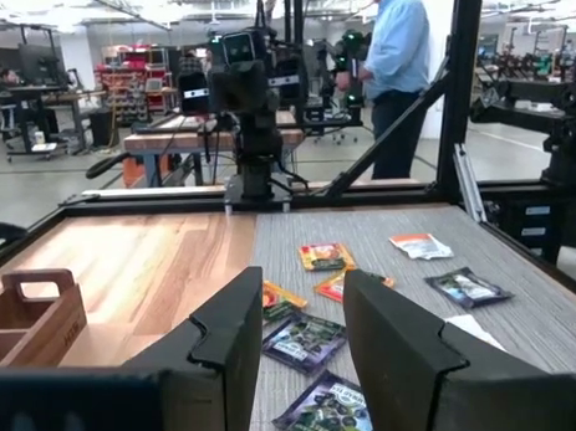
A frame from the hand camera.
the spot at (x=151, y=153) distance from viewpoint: 6.6ft
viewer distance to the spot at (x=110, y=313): 1.4ft
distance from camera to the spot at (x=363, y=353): 0.3ft
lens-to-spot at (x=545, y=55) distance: 12.3ft
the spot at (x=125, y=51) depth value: 13.3ft
